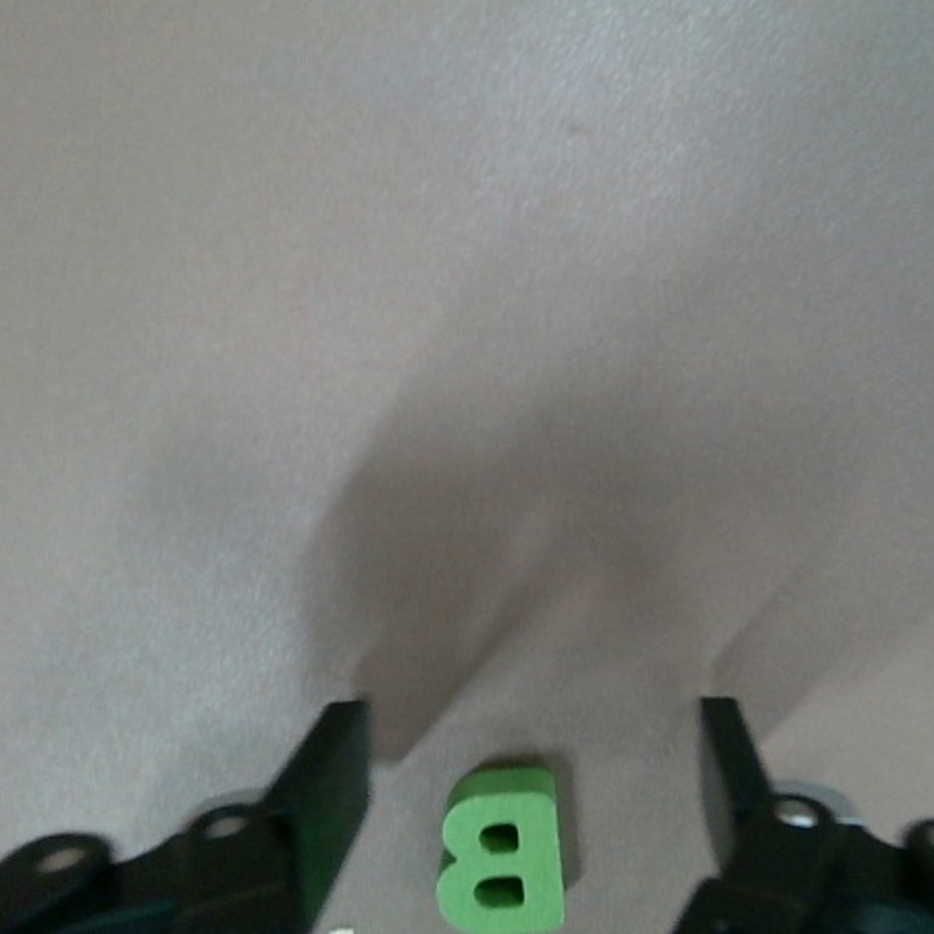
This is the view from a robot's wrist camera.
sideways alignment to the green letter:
0.6 cm left
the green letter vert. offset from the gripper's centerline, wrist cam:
2.9 cm down
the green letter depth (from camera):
15.9 cm
